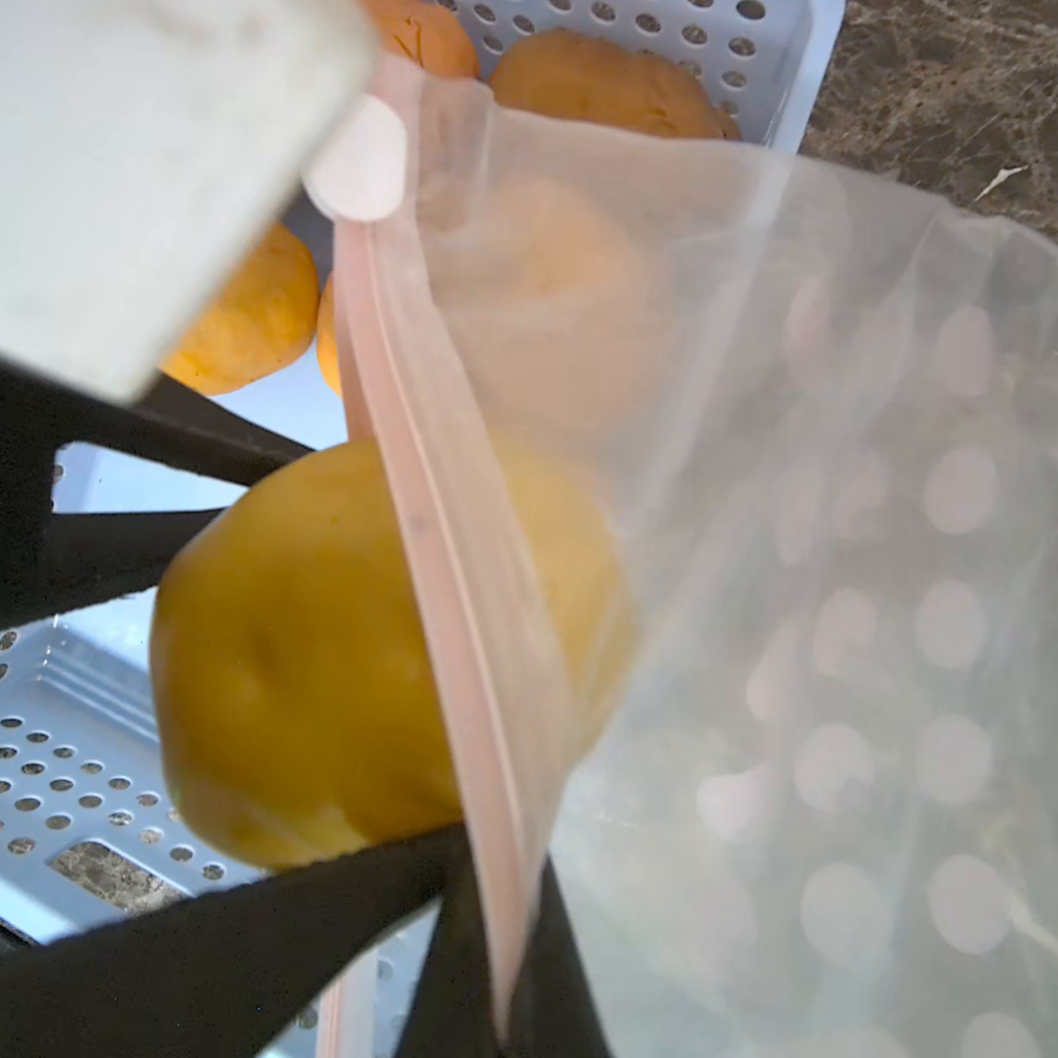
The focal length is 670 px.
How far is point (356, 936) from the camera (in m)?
0.079
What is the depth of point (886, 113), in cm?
24.5
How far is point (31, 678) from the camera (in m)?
0.306
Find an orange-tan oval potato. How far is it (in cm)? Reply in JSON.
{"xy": [573, 77], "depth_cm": 20.6}
